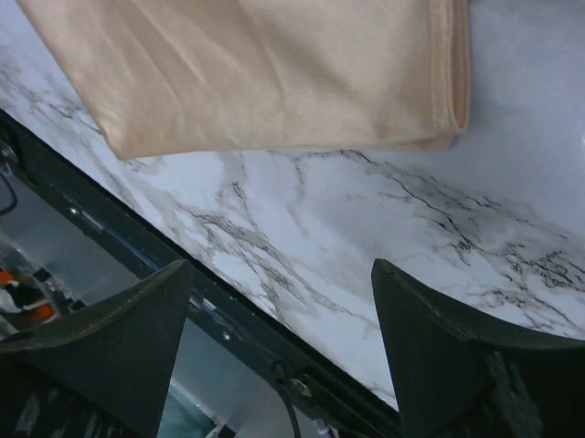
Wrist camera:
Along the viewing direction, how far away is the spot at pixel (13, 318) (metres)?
1.804 metres
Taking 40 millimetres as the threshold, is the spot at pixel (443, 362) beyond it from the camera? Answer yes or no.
Yes
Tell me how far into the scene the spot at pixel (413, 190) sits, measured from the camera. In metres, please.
0.162 metres
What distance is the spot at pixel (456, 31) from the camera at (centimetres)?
11.5 centimetres
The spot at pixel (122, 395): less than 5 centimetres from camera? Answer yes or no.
No
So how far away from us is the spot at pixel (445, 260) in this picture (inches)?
6.9 inches
